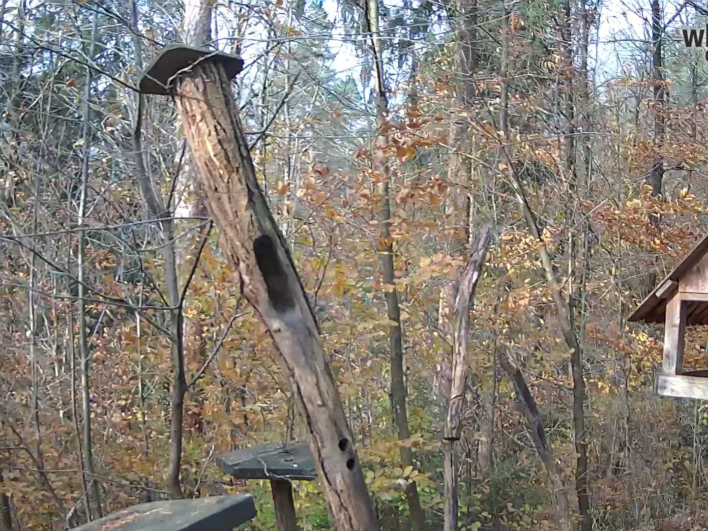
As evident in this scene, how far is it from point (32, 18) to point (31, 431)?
276 centimetres

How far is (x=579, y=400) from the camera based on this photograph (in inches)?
276

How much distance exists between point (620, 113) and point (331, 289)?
4721 mm

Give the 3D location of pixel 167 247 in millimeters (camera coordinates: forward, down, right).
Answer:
(3859, -96, -974)

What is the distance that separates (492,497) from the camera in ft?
24.3

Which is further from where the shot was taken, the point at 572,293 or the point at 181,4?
the point at 572,293

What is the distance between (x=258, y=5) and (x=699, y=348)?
5.60m

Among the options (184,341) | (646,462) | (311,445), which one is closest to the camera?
(311,445)

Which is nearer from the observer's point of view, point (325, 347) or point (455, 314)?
point (455, 314)

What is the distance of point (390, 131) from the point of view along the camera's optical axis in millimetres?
5412

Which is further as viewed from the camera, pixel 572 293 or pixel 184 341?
pixel 572 293

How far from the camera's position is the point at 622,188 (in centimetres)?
829

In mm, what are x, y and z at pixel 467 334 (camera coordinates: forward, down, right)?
(4771, 443, 726)

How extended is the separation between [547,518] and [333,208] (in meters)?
3.96

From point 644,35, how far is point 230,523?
7.74m

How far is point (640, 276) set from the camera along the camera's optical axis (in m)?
8.09

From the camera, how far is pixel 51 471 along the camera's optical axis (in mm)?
4000

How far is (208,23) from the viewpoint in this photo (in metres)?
4.87

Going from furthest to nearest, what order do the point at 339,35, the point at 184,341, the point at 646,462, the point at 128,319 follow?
the point at 646,462 > the point at 128,319 > the point at 184,341 > the point at 339,35

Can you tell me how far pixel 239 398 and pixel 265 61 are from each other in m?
2.64

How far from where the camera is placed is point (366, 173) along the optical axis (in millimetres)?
6065

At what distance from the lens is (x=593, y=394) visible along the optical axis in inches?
326

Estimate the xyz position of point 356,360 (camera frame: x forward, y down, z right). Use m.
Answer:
(6.94, 0.89, 0.02)
